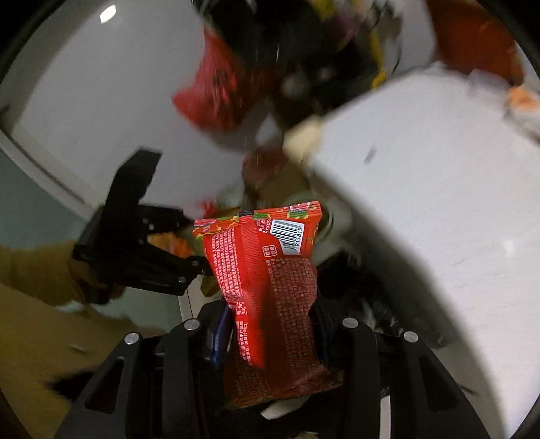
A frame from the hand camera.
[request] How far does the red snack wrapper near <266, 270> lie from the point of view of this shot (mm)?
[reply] 104 mm
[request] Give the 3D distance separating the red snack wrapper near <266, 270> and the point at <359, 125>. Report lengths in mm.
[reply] 221 mm
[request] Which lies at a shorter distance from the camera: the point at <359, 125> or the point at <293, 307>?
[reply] the point at <293, 307>
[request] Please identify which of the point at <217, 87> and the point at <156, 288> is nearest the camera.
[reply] the point at <156, 288>
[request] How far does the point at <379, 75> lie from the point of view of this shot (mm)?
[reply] 504 mm
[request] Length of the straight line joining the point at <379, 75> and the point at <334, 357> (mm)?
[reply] 838 mm
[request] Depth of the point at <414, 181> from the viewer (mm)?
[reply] 152 mm
